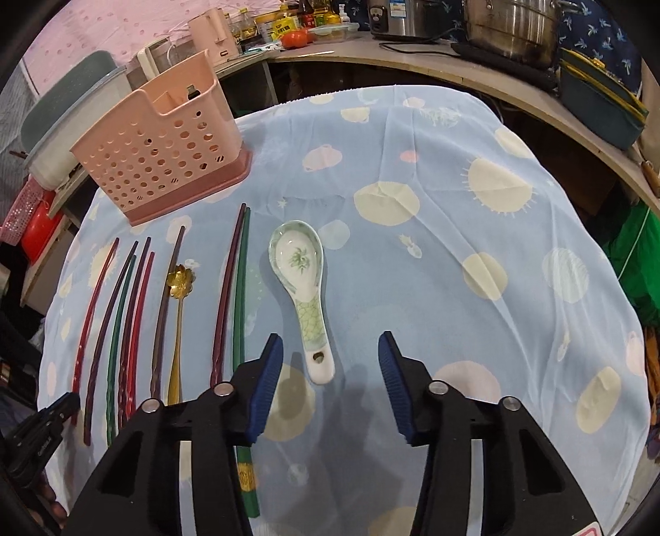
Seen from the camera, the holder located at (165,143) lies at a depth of 18.4 cm.
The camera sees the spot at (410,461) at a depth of 10.6 cm.
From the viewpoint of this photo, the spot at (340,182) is 21.5 cm away.
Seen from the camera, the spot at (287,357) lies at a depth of 14.9 cm.
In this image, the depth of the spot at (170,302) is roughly 18.4 cm.
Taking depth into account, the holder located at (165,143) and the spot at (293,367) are 23.3 cm apart.
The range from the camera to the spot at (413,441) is 6.4 cm.
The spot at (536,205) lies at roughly 16.3 cm from the camera.
